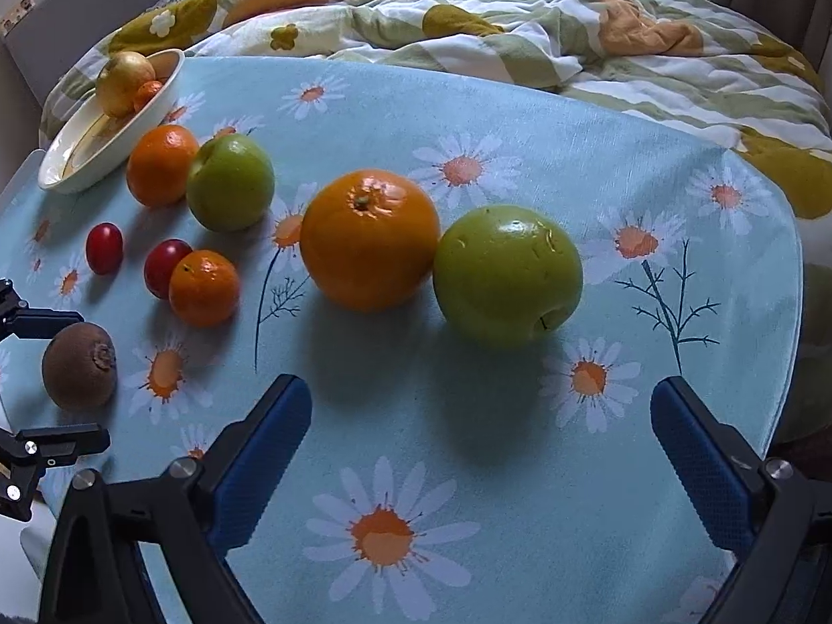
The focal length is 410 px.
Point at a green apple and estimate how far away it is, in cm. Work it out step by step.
Position in the image: (508, 273)
Opposite edges: (435, 257), (582, 294)
Size in pixels = sqrt((582 - 435)^2 + (294 - 257)^2) = 152 px
Real size ≈ 5.2 cm
Depth = focal length * real size / size in pixels = 410 * 5.2 / 152 = 14.0 cm
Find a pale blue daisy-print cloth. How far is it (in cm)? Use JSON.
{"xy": [531, 478], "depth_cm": 13.6}
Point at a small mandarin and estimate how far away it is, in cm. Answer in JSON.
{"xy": [204, 288], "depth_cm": 15.2}
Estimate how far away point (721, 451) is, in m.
0.072
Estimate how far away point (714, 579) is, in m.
0.104
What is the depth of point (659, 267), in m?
0.182
